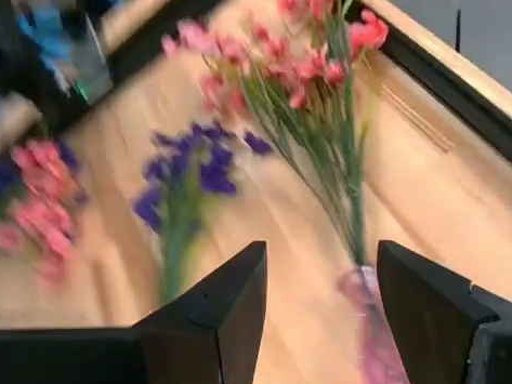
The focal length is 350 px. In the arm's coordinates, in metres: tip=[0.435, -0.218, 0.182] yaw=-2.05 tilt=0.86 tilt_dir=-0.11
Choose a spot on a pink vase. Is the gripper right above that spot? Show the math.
Pink vase: pixel (366, 325)
Spot straight below the gripper: (401, 312)
Offset right in the image ≈ -0.028 m
Offset up in the image ≈ -0.008 m
Image right, in the arm's axes = (cos(yaw), sin(yaw)) = (cos(-2.05), sin(-2.05)) = (-0.461, -0.887)
Image up, in the arm's axes = (-sin(yaw), cos(yaw)) = (0.887, -0.461)
Move = offset right × image right + offset up × image up = -0.028 × (-0.461, -0.887) + (-0.008) × (0.887, -0.461) = (0.006, 0.029) m
Goal = tip + move = (0.435, -0.218) + (0.006, 0.029) = (0.441, -0.189) m
Distance to move = √(0.006² + 0.029²) = 0.030 m
Lined up (within 0.02 m)? 0.030 ≥ 0.02, so no
